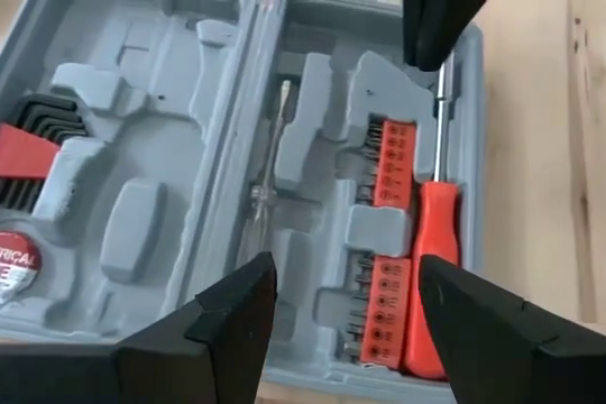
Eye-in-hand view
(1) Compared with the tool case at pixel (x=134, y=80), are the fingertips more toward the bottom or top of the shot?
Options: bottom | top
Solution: bottom
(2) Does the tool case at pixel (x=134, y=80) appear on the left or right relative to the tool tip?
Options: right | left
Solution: left
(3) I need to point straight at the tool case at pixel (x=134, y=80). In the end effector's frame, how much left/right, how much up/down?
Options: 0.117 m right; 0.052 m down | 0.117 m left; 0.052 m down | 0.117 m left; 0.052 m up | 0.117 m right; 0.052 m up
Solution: 0.117 m left; 0.052 m up
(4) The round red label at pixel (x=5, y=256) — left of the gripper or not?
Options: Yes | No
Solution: Yes
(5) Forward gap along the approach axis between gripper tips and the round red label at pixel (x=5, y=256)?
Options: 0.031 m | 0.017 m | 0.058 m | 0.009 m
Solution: 0.058 m
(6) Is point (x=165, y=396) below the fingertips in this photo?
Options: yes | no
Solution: yes
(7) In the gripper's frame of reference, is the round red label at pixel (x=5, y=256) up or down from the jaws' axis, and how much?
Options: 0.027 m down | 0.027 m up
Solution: 0.027 m down
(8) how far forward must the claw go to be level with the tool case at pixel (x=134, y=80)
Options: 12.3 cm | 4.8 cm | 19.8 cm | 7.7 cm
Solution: 12.3 cm
